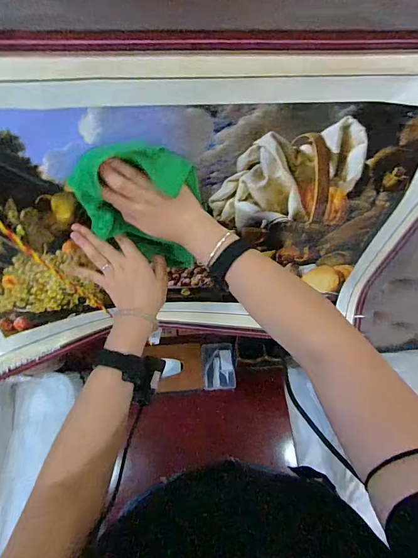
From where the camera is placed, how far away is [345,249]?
1.995 feet

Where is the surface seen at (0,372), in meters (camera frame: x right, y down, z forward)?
(-0.385, 0.173, 0.681)

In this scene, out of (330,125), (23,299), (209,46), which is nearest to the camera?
(330,125)

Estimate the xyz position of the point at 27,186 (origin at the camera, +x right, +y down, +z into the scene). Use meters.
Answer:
(-0.232, -0.117, 0.471)

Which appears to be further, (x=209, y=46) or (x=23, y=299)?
(x=23, y=299)

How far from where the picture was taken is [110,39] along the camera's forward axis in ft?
1.521

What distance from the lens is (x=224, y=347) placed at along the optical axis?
3.461 feet

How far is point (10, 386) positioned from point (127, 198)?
79.0 cm

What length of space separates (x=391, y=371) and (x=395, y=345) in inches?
30.21

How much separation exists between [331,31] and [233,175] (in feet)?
0.703

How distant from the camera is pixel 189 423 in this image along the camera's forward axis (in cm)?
101.6

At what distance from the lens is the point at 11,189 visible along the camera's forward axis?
1.530 feet

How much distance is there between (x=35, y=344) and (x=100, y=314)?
5.22 inches

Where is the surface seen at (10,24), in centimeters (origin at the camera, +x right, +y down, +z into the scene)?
(-21.9, -28.1, 40.8)

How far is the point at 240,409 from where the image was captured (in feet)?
3.348

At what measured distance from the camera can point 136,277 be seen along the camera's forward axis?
53.5 centimetres

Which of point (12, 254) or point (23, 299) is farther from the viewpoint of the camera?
point (23, 299)

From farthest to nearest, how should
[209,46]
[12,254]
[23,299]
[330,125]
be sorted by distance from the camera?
[23,299] → [12,254] → [209,46] → [330,125]

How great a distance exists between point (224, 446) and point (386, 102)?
888 millimetres

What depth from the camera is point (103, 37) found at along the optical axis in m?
0.459

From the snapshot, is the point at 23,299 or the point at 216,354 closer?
the point at 23,299

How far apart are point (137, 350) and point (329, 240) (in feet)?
1.122

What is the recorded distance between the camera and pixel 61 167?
46.4cm
